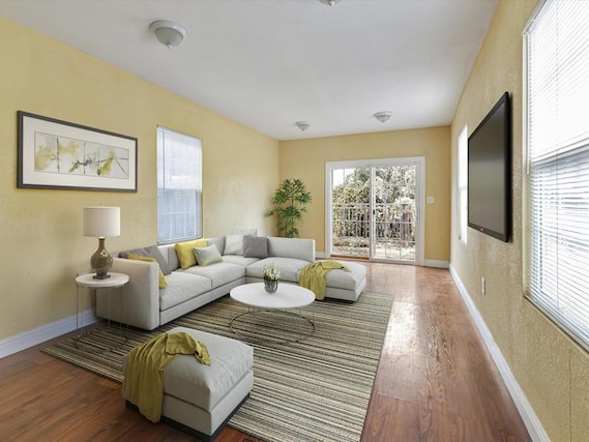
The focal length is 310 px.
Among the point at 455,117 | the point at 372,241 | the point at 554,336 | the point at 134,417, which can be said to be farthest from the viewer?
the point at 372,241

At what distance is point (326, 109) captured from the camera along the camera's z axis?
4.94 meters

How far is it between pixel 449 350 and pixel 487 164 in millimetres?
1630

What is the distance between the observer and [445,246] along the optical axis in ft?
20.0

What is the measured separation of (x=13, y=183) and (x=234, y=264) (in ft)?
8.13

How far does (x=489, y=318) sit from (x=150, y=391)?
2.76m

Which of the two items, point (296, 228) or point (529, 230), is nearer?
point (529, 230)

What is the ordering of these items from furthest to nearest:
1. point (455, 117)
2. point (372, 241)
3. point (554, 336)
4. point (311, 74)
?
point (372, 241), point (455, 117), point (311, 74), point (554, 336)

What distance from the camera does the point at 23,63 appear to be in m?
2.58

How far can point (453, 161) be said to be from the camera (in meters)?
5.51

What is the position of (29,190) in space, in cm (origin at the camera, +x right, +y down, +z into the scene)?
(-236, -27, 264)

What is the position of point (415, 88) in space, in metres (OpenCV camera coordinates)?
(1.60, -1.76, 4.10)

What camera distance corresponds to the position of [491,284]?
2704 millimetres

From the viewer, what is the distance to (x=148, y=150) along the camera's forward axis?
384cm

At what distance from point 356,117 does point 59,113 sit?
4275 millimetres

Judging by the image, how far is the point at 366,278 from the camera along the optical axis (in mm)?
5152

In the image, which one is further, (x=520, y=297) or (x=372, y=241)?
(x=372, y=241)

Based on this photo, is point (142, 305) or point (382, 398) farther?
point (142, 305)

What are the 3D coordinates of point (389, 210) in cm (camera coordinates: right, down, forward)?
(201, -22, 654)

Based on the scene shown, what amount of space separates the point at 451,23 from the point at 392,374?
9.65 feet

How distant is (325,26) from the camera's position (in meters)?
2.65

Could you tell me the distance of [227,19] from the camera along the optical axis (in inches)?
99.4

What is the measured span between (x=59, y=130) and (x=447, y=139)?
618 centimetres
